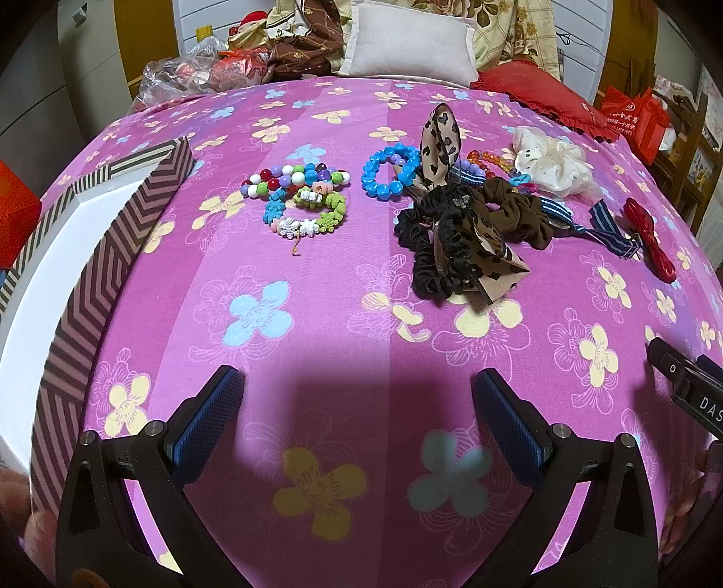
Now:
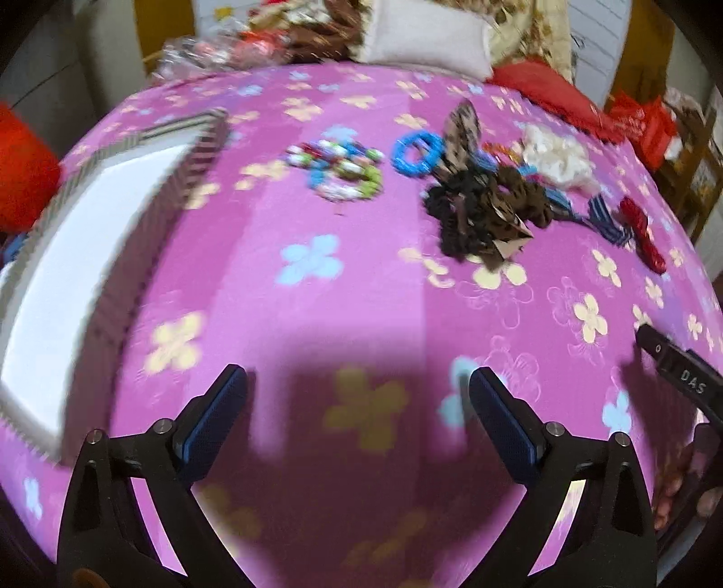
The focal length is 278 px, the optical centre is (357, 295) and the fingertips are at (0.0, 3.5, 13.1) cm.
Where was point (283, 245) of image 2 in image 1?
[231, 296]
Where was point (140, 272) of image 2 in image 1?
[97, 325]
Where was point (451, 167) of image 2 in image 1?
[429, 184]
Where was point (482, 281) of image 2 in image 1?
[466, 328]
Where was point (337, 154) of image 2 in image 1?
[294, 182]
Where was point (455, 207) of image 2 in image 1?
[432, 237]
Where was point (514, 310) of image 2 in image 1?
[505, 361]
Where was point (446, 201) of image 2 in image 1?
[423, 229]
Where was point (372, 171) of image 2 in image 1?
[335, 199]
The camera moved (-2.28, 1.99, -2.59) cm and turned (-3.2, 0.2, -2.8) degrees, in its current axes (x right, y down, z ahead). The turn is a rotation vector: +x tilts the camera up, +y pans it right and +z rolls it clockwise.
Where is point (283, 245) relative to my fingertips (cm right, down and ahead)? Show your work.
Match in image 1: (231, 296)
Lens distortion: too large to triangulate
Estimated depth ≈ 16.5 cm
Right of the camera ≈ -4.6 cm
Down from the camera ≈ -3.1 cm
Offset = (right, down, depth) − fingertips = (-4.6, -3.1, 16.5) − (0.0, 3.5, 13.1) = (-4.6, -6.6, 3.4) cm
Would closing now pinch that exact spot? no
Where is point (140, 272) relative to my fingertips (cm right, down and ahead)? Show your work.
Match in image 1: (97, 325)
Lens distortion: too large to triangulate
Estimated depth ≈ 13.6 cm
Right of the camera ≈ -13.7 cm
Down from the camera ≈ -1.4 cm
Offset = (right, down, depth) − fingertips = (-13.7, -1.4, 13.6) − (0.0, 3.5, 13.1) = (-13.7, -4.9, 0.5) cm
Would closing now pinch that exact spot? no
